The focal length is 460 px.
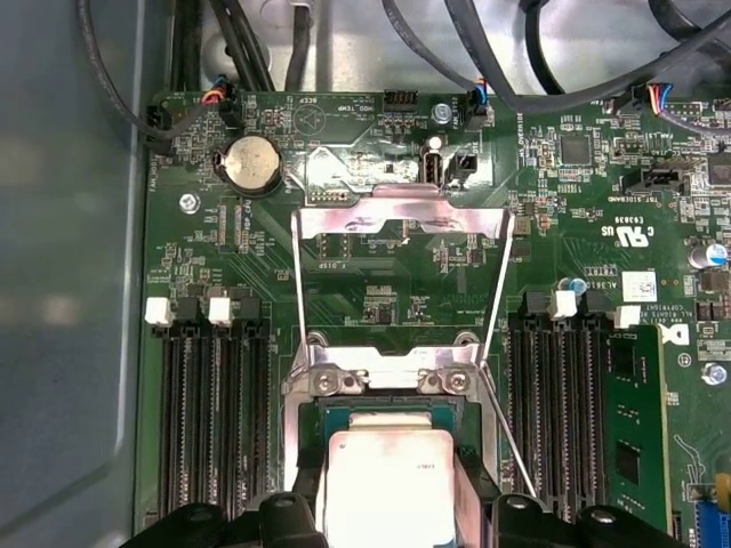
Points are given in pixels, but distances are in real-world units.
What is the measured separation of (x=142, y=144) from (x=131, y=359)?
3.08 inches

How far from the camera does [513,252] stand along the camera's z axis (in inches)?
6.60

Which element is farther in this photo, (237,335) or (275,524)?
(237,335)

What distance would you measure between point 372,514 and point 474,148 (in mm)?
136

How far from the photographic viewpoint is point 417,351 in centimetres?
15.5

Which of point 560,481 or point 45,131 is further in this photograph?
point 560,481

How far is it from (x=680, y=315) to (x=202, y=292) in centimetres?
17.9

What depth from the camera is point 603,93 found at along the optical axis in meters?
0.17

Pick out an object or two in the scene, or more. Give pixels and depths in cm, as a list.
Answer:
- green memory module (634, 424): 14.4 cm

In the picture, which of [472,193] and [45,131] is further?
[472,193]

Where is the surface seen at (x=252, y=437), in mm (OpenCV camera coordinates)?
(-39, 56, 159)

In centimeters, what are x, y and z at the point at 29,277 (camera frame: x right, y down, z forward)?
(-8.2, 0.0, 10.9)

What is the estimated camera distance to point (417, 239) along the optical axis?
16.9cm

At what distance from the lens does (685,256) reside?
172 millimetres

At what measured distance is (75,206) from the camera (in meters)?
0.13

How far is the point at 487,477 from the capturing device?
13.3 cm

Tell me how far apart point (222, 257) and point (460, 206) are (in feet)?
0.30

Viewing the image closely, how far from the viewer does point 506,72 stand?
0.19m
